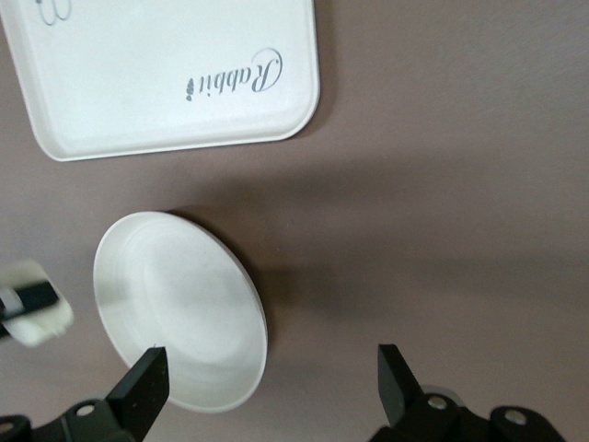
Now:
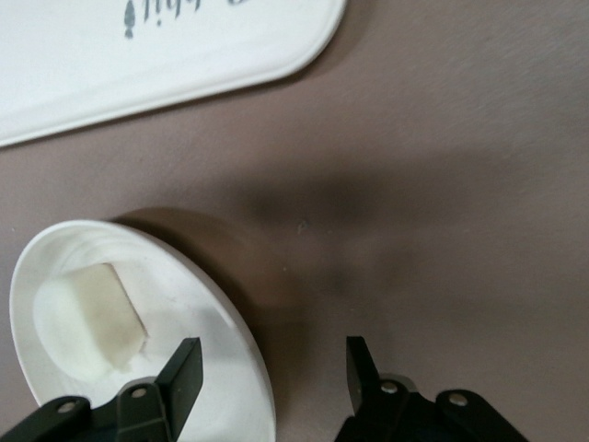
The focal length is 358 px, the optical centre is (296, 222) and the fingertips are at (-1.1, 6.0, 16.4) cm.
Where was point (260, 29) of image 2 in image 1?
[271, 108]
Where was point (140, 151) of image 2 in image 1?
[190, 169]
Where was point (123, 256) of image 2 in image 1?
[173, 235]
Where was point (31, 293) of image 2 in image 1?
[107, 259]
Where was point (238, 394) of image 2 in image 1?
[245, 328]
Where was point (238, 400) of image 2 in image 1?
[245, 332]
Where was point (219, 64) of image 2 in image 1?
[244, 125]
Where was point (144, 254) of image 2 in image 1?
[188, 235]
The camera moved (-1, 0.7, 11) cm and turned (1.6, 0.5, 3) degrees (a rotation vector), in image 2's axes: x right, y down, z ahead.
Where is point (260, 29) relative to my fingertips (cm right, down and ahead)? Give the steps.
Same point in image 1: (271, 108)
Lens distortion: small
Without the rotation = (271, 108) rotated by (-1.6, -0.5, -3) degrees = (262, 120)
Disparity in y = 120 - 29 = 91 px
Pixels from centre = 120 - 222 = -102 px
Depth = (focal length * move down - pixels from centre * move ahead) / disparity = (358 * 0.7 - (-102) * 11) / 91 = (250.6 - (-1122)) / 91 = 1372.6 / 91 = 15.1 cm
Right of the camera ~ -1.5 cm
Down from the camera ~ -8.3 cm
Offset = (right, down, depth) - fingertips = (-1.5, -8.3, 15.1) - (-1.1, 6.0, 16.4) = (-0.4, -14.3, -1.3) cm
Is that point where the fingertips would close? no
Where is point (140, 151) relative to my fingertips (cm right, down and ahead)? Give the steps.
Same point in image 1: (190, 169)
Lens distortion: small
Without the rotation = (190, 169) rotated by (-1.6, -0.5, -3) degrees = (185, 185)
Disparity in x = 185 - 140 = 45 px
Pixels from centre = 185 - 296 = -111 px
Depth = (focal length * move right - pixels from centre * move ahead) / disparity = (358 * (-1) - (-111) * 11) / 45 = (-358 - (-1221)) / 45 = 863 / 45 = 19.2 cm
Right of the camera = (x - centre x) * depth / focal length = (140 - 296) * 19.2 / 358 = -8.4 cm
Down from the camera = (y - centre y) * depth / focal length = (151 - 222) * 19.2 / 358 = -3.8 cm
Offset = (right, down, depth) - fingertips = (-8.4, -3.8, 19.2) - (-1.1, 6.0, 16.4) = (-7.3, -9.8, 2.8) cm
Is that point where the fingertips would close? no
